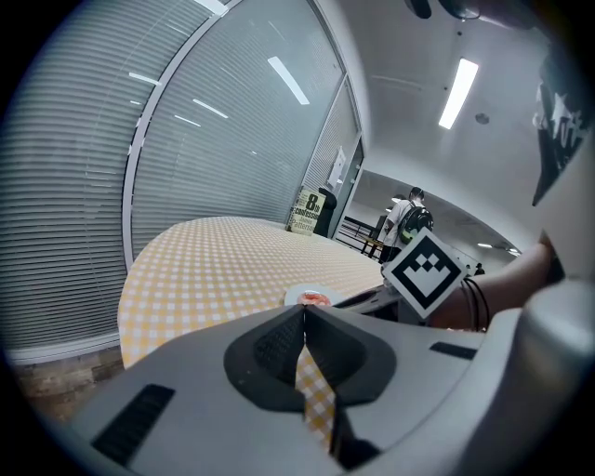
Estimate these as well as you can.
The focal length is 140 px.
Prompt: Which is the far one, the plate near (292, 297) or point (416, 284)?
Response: The plate near (292, 297).

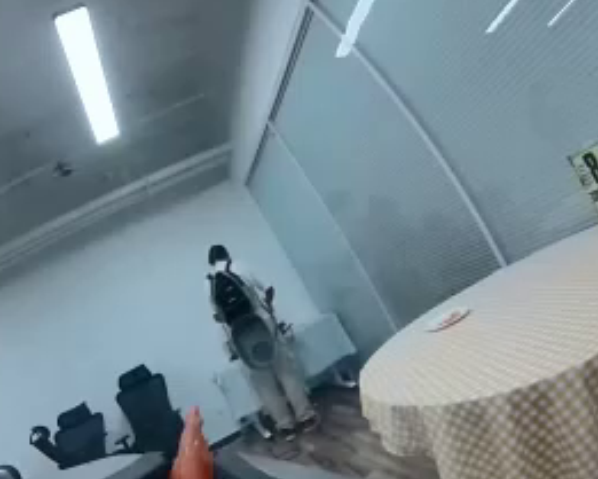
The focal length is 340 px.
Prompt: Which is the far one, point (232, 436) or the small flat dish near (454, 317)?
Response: Point (232, 436).

